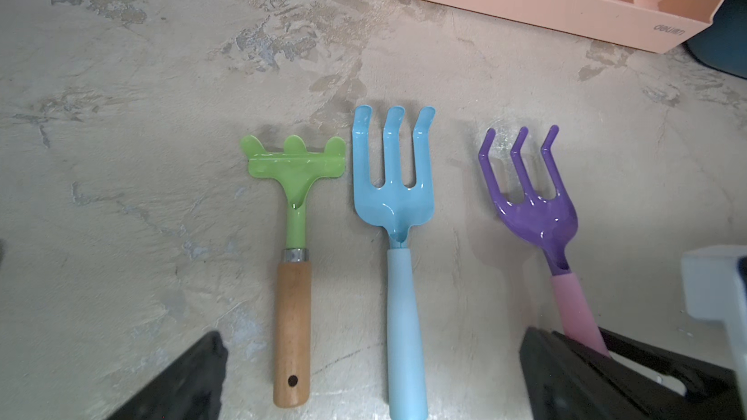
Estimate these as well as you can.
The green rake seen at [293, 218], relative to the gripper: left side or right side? left
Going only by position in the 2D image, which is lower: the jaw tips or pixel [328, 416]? pixel [328, 416]
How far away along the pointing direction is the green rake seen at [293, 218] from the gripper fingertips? 11.8 cm
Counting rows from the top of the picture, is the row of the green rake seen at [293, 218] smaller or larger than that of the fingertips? smaller
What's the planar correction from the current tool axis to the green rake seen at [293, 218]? left: 6.0 cm and down: 3.5 cm
